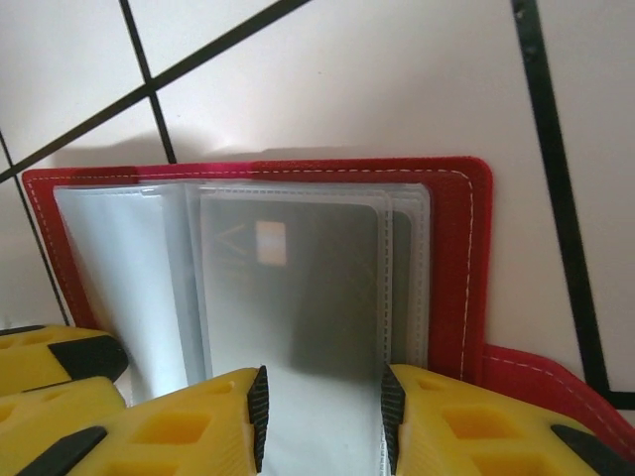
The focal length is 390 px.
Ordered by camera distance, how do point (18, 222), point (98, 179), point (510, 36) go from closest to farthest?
point (510, 36) < point (98, 179) < point (18, 222)

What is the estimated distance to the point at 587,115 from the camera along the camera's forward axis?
0.069m

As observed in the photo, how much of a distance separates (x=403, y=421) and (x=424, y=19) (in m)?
0.081

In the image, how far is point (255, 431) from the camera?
8.1cm

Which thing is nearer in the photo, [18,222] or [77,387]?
[77,387]

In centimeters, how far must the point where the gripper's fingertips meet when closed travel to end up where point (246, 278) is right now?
3.5

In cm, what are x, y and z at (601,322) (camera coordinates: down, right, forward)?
(1.6, 5.6, 7.6)

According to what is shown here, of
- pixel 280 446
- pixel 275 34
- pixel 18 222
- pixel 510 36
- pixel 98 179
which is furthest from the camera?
pixel 18 222

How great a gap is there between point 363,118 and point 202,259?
0.059m

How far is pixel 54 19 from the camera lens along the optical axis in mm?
134

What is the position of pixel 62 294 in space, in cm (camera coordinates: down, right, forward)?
(2.4, -11.6, 17.6)

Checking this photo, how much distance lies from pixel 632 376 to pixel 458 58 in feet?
0.233

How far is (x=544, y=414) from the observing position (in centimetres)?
6.6

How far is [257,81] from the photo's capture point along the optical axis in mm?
101

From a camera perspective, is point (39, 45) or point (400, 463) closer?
point (400, 463)

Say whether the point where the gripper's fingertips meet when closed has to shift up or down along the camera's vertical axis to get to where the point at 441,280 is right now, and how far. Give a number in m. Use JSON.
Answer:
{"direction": "up", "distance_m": 0.026}

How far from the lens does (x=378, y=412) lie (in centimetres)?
10.0

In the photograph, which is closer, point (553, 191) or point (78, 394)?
point (553, 191)

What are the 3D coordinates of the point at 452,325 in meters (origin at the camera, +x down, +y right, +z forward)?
(0.019, 0.031, 0.088)

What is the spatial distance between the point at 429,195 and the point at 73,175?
133mm

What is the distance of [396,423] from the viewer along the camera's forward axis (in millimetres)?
84

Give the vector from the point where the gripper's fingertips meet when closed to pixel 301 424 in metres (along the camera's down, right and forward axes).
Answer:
(0.019, -0.007, 0.021)

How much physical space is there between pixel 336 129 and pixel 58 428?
10.7cm

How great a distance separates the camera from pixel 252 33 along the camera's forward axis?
98 millimetres

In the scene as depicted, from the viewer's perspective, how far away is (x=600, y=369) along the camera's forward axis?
0.255 feet

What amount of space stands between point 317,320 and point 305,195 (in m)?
0.032

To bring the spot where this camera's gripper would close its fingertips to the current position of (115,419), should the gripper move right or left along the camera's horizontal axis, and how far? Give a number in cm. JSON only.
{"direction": "left", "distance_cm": 3.7}
